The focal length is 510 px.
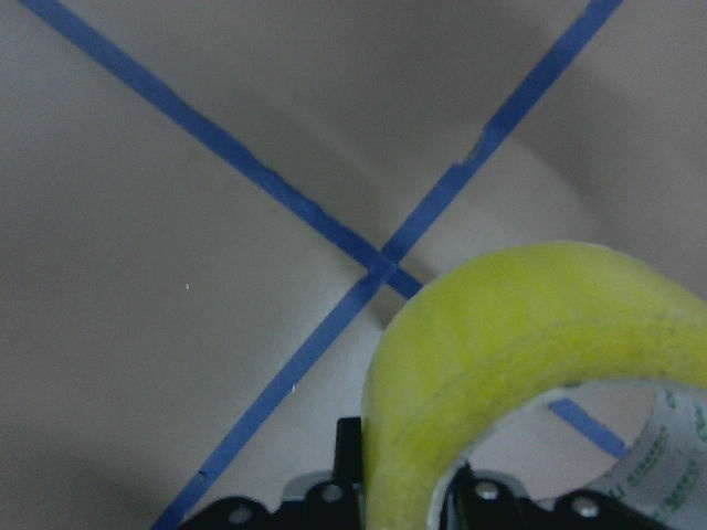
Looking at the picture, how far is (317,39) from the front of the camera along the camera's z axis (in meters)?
0.20

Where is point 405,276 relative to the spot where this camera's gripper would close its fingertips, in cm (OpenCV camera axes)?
(1.0, -5.3, 6.2)

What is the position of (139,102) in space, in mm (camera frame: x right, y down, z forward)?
(-85, -65, 203)

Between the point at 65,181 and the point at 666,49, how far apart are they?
0.807 feet

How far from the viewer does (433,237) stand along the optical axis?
0.716 feet

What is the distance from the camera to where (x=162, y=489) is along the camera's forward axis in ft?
0.83

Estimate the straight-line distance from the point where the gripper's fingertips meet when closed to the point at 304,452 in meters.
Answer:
0.10

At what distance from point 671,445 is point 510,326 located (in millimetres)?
84

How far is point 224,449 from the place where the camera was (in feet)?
0.81

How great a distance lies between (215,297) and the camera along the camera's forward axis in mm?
226

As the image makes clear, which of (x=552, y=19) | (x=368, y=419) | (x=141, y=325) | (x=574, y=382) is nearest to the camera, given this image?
(x=574, y=382)

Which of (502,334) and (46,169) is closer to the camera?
(502,334)

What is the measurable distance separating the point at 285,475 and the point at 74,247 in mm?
144

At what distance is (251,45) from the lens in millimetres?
197

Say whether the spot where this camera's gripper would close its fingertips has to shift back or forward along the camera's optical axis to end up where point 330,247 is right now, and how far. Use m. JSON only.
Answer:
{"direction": "forward", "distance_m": 0.059}

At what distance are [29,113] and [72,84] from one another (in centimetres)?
2.2

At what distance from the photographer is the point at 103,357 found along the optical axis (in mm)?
234

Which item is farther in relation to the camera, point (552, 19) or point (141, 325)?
point (141, 325)

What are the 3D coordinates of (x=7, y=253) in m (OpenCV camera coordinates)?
(-0.150, -0.006, 0.220)

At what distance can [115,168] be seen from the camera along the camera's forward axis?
21.0 centimetres

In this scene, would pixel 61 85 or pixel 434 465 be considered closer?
pixel 434 465

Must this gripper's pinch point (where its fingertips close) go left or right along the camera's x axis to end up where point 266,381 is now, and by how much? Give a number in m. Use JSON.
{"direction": "left", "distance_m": 0.053}

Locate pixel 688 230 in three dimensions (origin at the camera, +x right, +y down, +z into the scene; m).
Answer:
(0.142, -0.016, 0.218)

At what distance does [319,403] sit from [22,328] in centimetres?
13.8

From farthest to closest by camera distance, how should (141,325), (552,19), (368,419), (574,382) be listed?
(141,325) > (552,19) > (368,419) > (574,382)

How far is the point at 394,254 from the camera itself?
220 millimetres

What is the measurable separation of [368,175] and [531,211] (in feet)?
0.23
